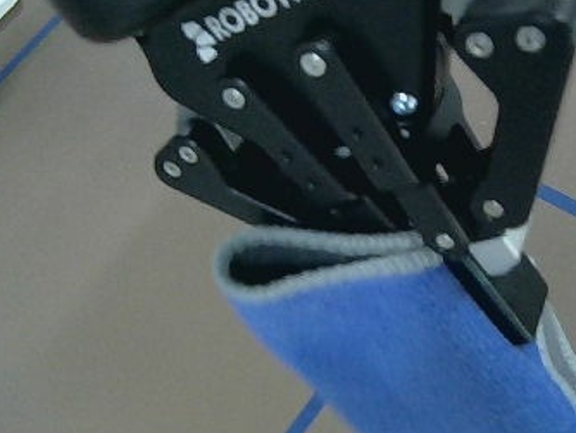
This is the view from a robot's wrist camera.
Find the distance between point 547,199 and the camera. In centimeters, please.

49.8

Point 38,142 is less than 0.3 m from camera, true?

No.

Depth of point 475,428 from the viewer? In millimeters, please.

227

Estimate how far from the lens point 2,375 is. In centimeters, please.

57.3

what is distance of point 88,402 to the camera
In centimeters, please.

54.3

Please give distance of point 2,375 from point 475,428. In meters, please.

0.426

